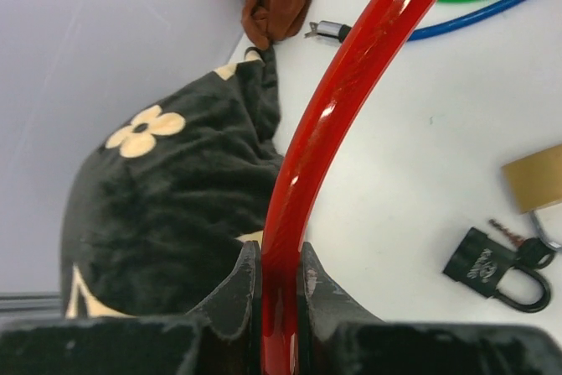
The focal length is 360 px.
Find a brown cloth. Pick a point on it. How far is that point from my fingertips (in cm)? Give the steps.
Where the fingertips would meet: pixel (282, 248), depth: about 14.9 cm
Brown cloth: pixel (272, 17), depth: about 55.6 cm
Forward = object depth - fingertip depth = 55.6 - 14.9 = 40.7 cm
Right of the fingertips: about -2.0 cm
Down from the fingertips: about -30.5 cm
Total distance = sqrt(forward^2 + right^2 + down^2) = sqrt(40.7^2 + (-2.0)^2 + (-30.5)^2) = 50.9 cm
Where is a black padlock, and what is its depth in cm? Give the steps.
Location: (482, 260)
Opposite edges: (489, 297), (515, 255)
Size in pixels = sqrt((515 - 489)^2 + (297 - 255)^2) = 49 px
Real size: about 4.6 cm
Depth = focal length * real size / size in pixels = 360 * 4.6 / 49 = 33.8 cm
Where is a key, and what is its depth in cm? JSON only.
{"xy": [533, 253], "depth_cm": 33.9}
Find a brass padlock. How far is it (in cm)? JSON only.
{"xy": [551, 176], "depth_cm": 33.2}
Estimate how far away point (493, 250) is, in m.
0.34
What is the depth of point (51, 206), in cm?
62.4
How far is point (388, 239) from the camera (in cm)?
43.0
